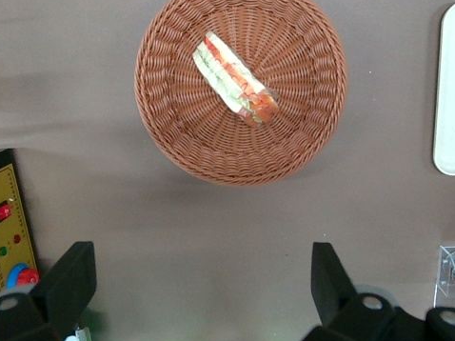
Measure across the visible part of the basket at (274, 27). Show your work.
Real span ≈ 29.2 cm
Opposite edges: (134, 79), (346, 79)
Apparent span = 346 - 134 = 212 px
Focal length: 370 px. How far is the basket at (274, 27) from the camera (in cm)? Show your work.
Distance = focal length · real span / apparent span = 370 · 29.2 / 212 = 51.0 cm
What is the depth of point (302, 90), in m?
0.55
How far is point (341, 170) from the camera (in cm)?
59.4
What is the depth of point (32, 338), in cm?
8.5
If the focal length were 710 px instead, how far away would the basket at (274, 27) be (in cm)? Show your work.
Distance = focal length · real span / apparent span = 710 · 29.2 / 212 = 97.8 cm
